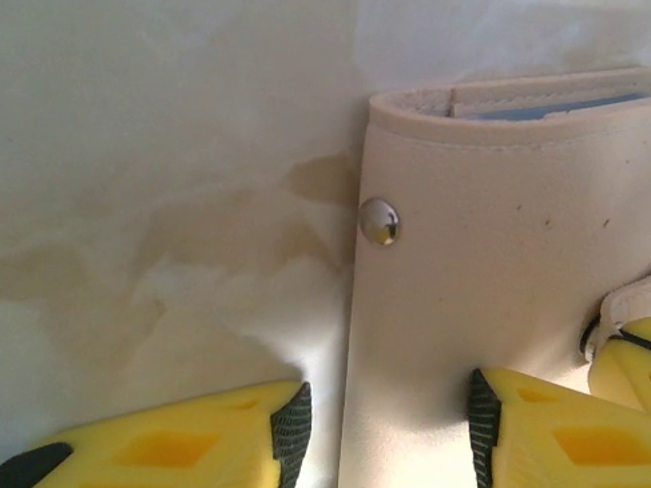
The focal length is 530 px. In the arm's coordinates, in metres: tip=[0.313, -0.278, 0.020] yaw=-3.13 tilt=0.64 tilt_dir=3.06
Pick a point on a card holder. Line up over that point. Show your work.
Card holder: pixel (520, 235)
Where the gripper would land: (382, 391)
Gap right in the picture ≈ 0.015 m
Gap up in the picture ≈ 0.034 m
Picture right, in the arm's axes = (cos(yaw), sin(yaw)) = (cos(-3.13), sin(-3.13)) = (-1.000, -0.012)
Picture up, in the arm's axes = (-sin(yaw), cos(yaw)) = (0.012, -1.000)
Move = gap right * picture right + gap up * picture up = 0.015 * (-1.000, -0.012) + 0.034 * (0.012, -1.000) = (-0.015, -0.034) m
New position = tip + move = (0.313, -0.278) + (-0.015, -0.034) = (0.298, -0.312) m
Distance to move = sqrt((-0.015)^2 + (-0.034)^2) = 0.037 m
Lined up before the move (within 0.02 m)? 0.037 >= 0.02, so no
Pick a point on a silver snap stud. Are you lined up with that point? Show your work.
Silver snap stud: pixel (377, 222)
Where the gripper would land: (382, 391)
Gap right in the picture ≈ -0.003 m
Gap up in the picture ≈ 0.038 m
Picture right, in the arm's axes = (cos(yaw), sin(yaw)) = (cos(-3.13), sin(-3.13)) = (-1.000, -0.012)
Picture up, in the arm's axes = (-sin(yaw), cos(yaw)) = (0.012, -1.000)
Move = gap right * picture right + gap up * picture up = -0.003 * (-1.000, -0.012) + 0.038 * (0.012, -1.000) = (0.003, -0.038) m
New position = tip + move = (0.313, -0.278) + (0.003, -0.038) = (0.316, -0.316) m
Distance to move = sqrt(0.003^2 + (-0.038)^2) = 0.038 m
Lined up (within 0.02 m)? 0.038 >= 0.02, so no
